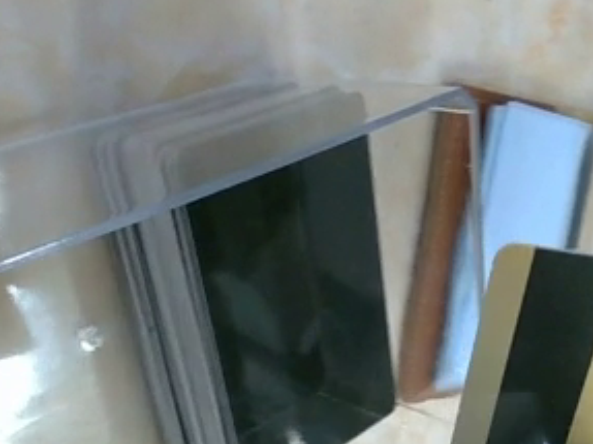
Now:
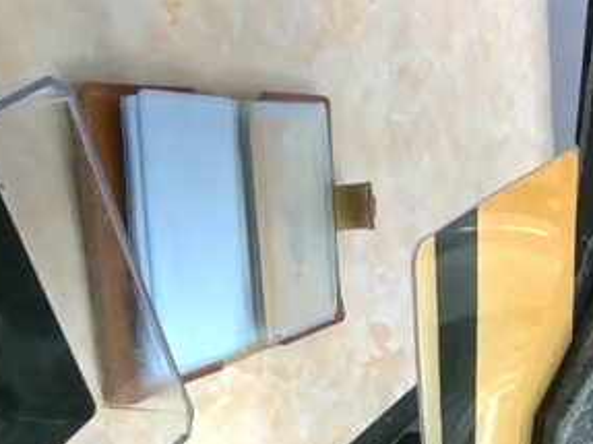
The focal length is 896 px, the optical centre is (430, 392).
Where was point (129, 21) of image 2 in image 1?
[514, 31]
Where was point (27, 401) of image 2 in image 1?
[340, 384]
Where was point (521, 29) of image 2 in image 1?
out of view
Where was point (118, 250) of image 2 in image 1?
[446, 253]
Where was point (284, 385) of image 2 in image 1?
hidden
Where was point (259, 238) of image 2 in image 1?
hidden
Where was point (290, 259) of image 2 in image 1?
out of view
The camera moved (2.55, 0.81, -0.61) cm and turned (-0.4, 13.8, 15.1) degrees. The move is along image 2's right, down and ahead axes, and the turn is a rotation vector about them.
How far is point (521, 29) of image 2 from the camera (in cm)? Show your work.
Match in image 1: out of view, so can't triangulate
Depth ≈ 69.5 cm
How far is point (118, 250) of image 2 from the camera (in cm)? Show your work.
Match in image 1: (446, 253)
Lens distortion: small
Corrected for the turn = (446, 253) rotated by (0.4, -13.8, -15.1) degrees = (190, 272)
Shift in x = 190 - 118 = 72 px
Pixels from centre = 190 - 430 = -240 px
Depth = (focal length × move right - pixels from centre × move ahead) / shift = (896 × 2.55 - (-240) × (-0.61)) / 72 = (2284.8 - 146.4) / 72 = 2138.4 / 72 = 29.7 cm
